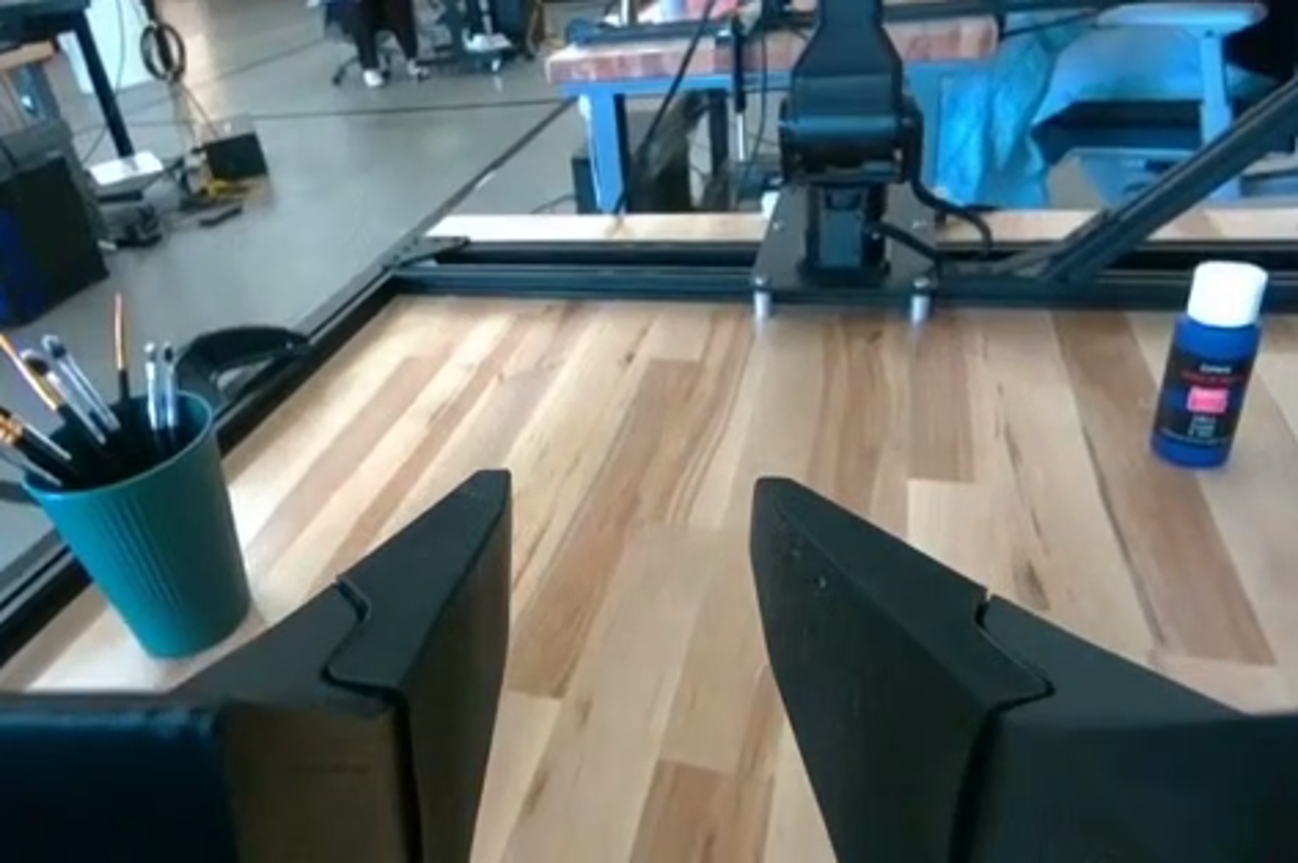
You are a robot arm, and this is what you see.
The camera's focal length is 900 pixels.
longest dimension the blue bottle
(Unit: meters) Leave out the unit.
0.101
